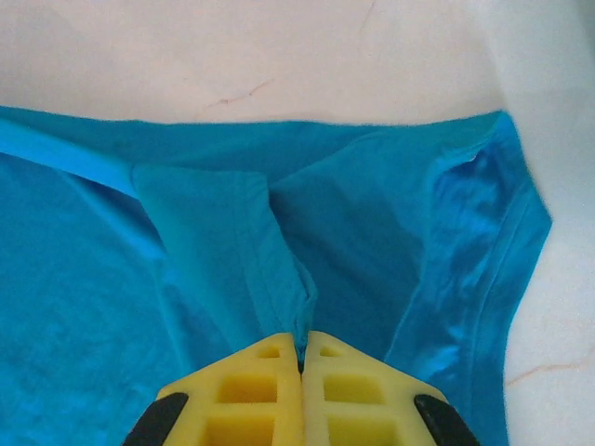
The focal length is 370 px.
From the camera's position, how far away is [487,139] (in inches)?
8.22

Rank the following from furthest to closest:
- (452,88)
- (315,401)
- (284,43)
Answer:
(284,43), (452,88), (315,401)

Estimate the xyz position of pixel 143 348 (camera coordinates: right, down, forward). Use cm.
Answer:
(-11.1, 9.2, 26.5)

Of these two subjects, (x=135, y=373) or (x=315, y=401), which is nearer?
(x=315, y=401)

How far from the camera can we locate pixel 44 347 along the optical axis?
29.6cm

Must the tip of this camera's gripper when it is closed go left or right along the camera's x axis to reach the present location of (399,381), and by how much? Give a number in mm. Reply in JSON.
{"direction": "right", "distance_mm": 18}

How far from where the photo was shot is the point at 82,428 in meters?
0.273

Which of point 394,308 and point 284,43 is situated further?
point 284,43

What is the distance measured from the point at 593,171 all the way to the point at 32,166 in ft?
1.419

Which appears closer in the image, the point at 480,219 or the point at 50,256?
the point at 480,219

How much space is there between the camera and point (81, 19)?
1.175ft

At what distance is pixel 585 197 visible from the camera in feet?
0.644

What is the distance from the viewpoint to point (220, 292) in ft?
0.681

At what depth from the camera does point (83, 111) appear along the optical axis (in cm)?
33.4

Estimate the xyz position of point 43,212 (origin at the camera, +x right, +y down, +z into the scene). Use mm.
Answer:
(-224, -10, 321)

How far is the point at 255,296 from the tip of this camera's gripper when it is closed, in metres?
0.105

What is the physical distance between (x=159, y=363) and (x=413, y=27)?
0.960 ft

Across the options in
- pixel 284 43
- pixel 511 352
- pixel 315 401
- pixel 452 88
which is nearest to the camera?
pixel 315 401

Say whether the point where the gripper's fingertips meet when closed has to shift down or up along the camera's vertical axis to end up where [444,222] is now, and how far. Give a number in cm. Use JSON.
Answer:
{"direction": "up", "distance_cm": 3.4}

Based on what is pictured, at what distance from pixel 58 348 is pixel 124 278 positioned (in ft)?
0.276

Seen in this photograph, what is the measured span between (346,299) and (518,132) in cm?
14.2

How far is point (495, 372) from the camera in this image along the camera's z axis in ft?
0.636

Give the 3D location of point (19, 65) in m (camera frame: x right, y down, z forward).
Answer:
(-0.289, -0.165, 0.378)

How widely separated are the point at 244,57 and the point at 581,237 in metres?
0.255

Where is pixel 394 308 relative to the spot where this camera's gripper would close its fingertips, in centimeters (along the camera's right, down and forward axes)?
(5.7, 1.6, 12.0)

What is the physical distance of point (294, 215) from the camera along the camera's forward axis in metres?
0.245

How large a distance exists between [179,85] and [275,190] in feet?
0.437
